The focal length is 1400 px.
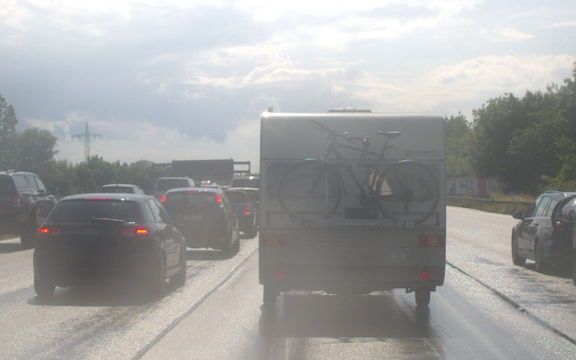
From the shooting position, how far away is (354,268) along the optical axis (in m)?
15.9

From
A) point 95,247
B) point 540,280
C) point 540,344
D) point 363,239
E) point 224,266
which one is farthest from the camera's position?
point 224,266

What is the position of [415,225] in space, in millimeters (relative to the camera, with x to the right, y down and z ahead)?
(1396, 493, 15463)

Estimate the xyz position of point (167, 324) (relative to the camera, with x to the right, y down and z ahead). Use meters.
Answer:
(-1.32, 1.58, 15.43)

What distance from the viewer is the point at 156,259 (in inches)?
716

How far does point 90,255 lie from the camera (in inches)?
712

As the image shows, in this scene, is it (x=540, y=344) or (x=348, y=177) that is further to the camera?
(x=348, y=177)

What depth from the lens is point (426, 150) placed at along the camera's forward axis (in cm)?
1596

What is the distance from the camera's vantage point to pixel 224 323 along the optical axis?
15.5 metres

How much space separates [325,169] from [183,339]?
9.73 feet

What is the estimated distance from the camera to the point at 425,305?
51.8 feet

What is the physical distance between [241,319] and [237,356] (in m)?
3.51

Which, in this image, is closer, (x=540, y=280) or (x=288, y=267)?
(x=288, y=267)

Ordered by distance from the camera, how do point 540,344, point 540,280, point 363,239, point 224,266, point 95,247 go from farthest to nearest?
point 224,266
point 540,280
point 95,247
point 363,239
point 540,344

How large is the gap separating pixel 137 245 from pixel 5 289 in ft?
9.90

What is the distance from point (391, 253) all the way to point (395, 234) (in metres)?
0.22

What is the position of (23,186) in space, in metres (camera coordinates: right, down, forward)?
(-6.08, 0.16, 32.24)

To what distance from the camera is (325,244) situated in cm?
1578

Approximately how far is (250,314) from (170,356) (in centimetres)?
434

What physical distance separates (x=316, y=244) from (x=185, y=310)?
2.18 m

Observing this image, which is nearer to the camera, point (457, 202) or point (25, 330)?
point (25, 330)

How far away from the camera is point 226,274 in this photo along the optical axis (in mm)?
23869

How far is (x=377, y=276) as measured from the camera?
1584 centimetres
